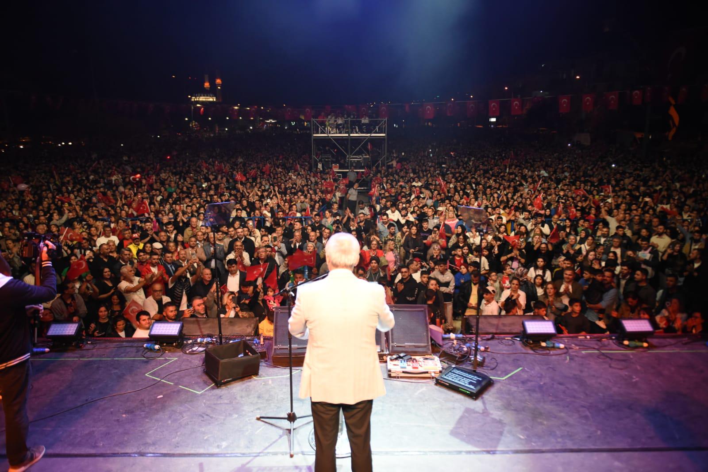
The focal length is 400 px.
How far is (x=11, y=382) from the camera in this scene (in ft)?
7.66

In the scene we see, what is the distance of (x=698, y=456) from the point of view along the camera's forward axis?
8.34 feet

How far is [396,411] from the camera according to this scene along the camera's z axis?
3014 mm

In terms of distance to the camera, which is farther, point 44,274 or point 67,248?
point 67,248

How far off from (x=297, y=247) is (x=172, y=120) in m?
40.7

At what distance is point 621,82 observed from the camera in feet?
95.7

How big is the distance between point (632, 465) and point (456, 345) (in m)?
1.73

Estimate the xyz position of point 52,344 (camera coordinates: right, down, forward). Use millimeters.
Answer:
(-2999, 1084, 3980)

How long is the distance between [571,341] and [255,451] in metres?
3.23

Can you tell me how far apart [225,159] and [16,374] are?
19.2m

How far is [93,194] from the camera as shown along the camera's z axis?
10.2 metres

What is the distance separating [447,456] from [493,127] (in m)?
40.2

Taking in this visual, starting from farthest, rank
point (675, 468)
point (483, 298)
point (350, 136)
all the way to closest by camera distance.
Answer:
point (350, 136) → point (483, 298) → point (675, 468)

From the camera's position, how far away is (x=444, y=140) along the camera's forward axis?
103 feet

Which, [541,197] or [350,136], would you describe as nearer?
[541,197]

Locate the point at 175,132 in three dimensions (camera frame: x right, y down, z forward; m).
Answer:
(-17.55, -10.13, 39.28)

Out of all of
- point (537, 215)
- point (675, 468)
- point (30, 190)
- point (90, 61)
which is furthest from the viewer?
point (90, 61)

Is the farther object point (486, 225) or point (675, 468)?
point (486, 225)

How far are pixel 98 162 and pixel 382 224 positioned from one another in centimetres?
1371

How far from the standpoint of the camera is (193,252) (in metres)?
5.67

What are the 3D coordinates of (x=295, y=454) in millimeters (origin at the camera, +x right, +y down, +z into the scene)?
(-377, 1403, 2570)

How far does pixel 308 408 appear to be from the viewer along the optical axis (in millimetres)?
3080

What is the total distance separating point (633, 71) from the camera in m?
28.2
